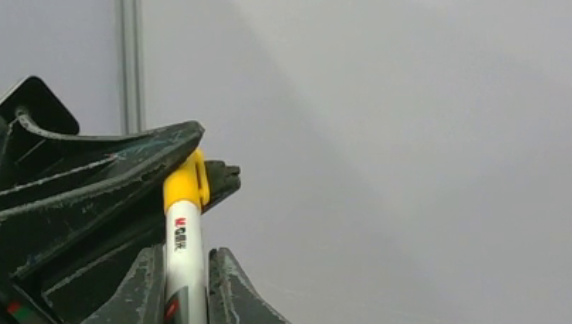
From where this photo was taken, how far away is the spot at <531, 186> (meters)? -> 0.717 m
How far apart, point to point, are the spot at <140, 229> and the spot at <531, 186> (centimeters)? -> 60.7 cm
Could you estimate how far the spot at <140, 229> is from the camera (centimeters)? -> 19.7 cm
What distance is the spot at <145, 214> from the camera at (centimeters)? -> 19.5 cm
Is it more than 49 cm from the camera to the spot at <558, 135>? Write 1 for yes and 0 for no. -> 1
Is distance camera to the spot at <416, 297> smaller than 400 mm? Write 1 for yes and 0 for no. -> 0
